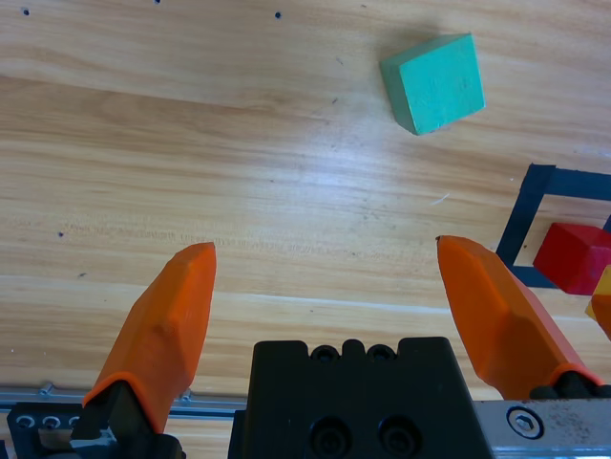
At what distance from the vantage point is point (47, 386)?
1.033 ft

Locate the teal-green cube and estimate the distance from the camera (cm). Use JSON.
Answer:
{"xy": [434, 82], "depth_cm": 19.8}

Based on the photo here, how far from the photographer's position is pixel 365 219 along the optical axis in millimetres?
275

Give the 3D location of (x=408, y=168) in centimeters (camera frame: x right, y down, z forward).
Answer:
(7.2, -4.4, 26.1)

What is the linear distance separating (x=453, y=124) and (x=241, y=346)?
23.9cm

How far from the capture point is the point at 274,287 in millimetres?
295

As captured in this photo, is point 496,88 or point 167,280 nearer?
point 167,280

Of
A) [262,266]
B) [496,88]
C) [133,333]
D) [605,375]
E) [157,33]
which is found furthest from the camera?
[605,375]

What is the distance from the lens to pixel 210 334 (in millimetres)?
311

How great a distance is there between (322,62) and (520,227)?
0.640 ft

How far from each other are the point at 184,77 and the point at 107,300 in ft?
0.585

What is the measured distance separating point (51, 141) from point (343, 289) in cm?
22.6

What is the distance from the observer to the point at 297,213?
26.9 cm

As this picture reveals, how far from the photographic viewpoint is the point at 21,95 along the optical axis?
221 millimetres

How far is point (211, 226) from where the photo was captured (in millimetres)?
268

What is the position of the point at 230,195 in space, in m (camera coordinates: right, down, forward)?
(-0.051, -0.025, 0.259)

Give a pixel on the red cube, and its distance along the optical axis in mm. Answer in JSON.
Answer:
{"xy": [573, 258], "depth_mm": 268}

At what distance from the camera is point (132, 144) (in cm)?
23.9

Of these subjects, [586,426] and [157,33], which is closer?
[586,426]
